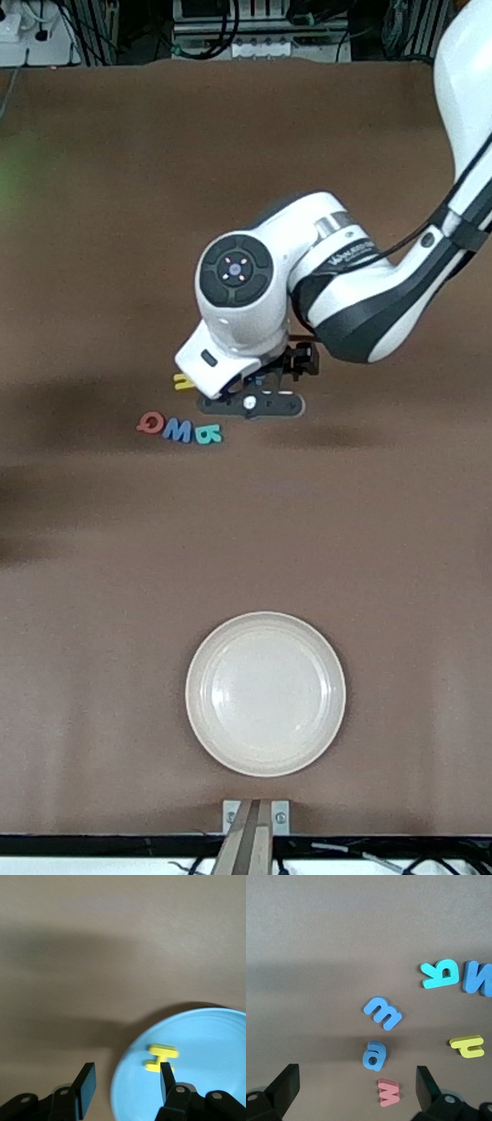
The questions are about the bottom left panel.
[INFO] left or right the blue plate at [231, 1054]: Right.
